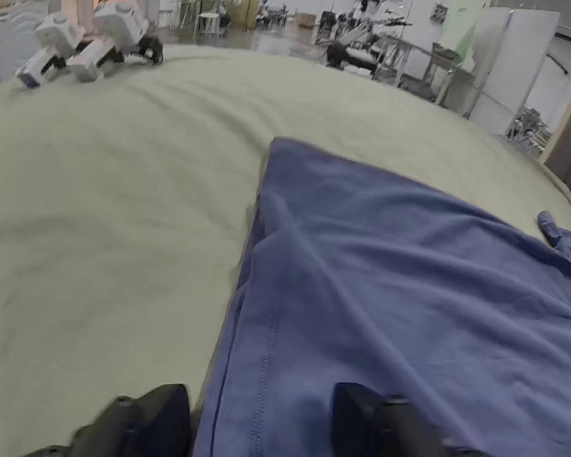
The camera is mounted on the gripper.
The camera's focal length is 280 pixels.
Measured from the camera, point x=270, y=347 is five inches away.
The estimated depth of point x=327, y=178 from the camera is ten inches.
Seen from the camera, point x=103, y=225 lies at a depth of seven inches.
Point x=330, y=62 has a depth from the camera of one hundred thirty-six inches.
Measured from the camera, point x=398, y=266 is eight inches away.
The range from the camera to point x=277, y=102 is sixteen inches.
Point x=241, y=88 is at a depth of seventeen inches.
